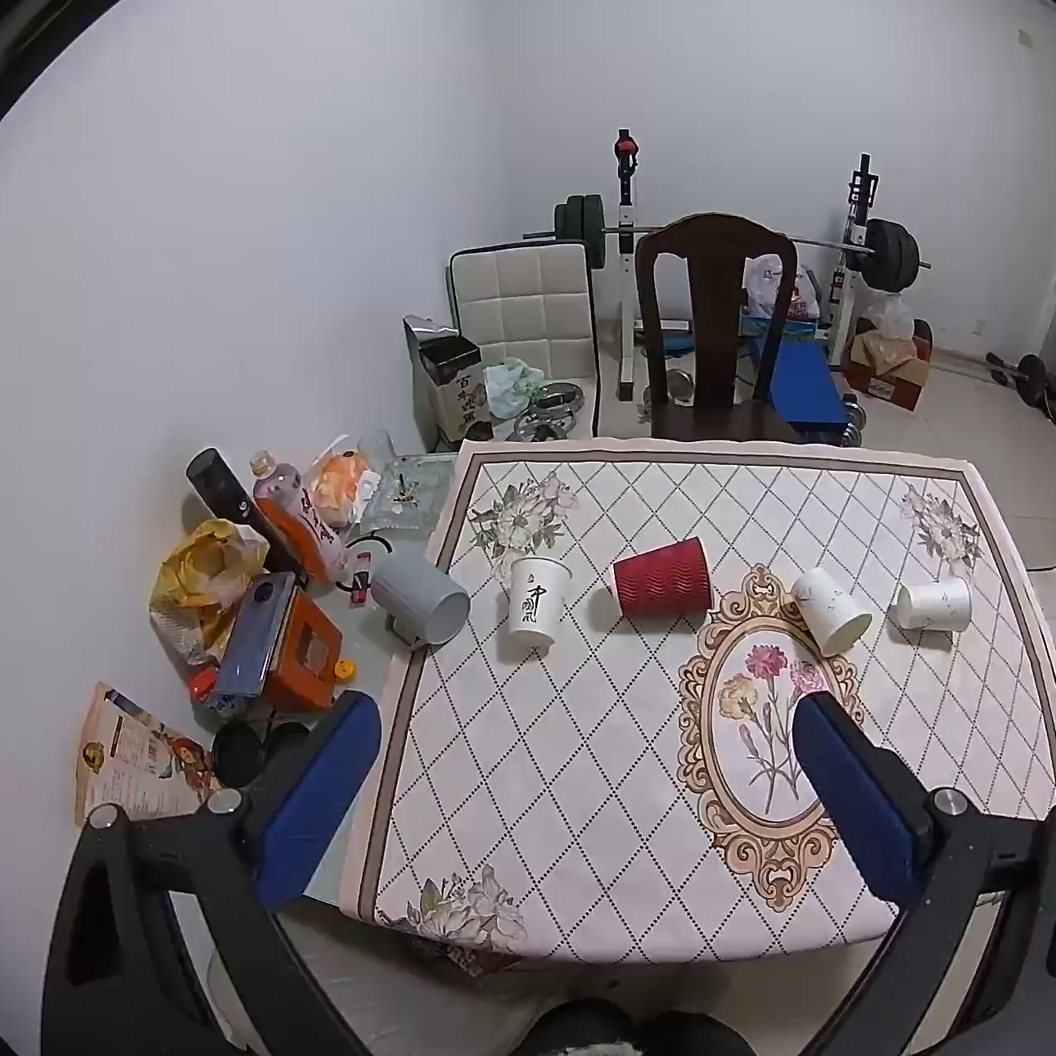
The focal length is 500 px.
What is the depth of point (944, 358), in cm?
212.4
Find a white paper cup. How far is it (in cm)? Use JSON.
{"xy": [836, 618], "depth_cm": 48.7}
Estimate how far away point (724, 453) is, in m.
0.74
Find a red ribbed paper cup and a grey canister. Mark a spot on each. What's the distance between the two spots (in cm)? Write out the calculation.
Red ribbed paper cup: pixel (668, 580), depth ≈ 53.2 cm
Grey canister: pixel (431, 606), depth ≈ 52.9 cm
Difference across the image ≈ 25.8 cm
Depth difference = 53.2 − 52.9 = 0.3 cm
Distance = √(difference across the image² + depth difference²) = √(25.8² + 0.3²) = 25.8 cm
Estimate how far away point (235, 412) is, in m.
0.57
